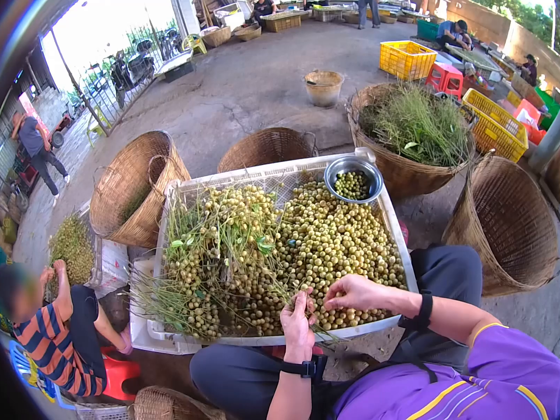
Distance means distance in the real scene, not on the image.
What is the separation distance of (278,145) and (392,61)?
149.8cm

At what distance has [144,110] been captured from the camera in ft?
7.148

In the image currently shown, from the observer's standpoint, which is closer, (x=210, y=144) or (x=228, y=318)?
(x=228, y=318)

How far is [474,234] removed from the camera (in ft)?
1.533

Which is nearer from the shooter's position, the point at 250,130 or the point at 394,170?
the point at 394,170

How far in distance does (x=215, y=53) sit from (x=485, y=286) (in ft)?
13.129

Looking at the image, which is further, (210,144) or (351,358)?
(210,144)

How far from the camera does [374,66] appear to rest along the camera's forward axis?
63.67 inches

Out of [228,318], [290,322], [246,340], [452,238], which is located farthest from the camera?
[452,238]

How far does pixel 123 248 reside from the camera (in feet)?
3.651

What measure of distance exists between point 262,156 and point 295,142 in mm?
216

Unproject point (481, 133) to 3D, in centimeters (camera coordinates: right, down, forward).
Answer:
(131.4, -51.3, 87.7)

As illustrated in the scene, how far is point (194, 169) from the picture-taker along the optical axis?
1339 mm

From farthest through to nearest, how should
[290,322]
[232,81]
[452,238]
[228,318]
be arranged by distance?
[232,81]
[452,238]
[228,318]
[290,322]

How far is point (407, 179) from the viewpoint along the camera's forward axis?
0.695 m

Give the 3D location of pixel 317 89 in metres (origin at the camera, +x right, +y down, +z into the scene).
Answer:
(0.235, -0.816, 1.274)

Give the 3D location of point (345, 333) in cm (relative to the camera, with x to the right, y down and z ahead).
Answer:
(15.4, 30.6, 45.0)

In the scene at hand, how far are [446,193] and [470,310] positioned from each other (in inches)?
36.95

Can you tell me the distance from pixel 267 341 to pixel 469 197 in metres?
0.738

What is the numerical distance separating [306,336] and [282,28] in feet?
12.875

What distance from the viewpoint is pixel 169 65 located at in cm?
240.2

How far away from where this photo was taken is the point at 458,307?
253mm

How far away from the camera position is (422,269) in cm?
50.6
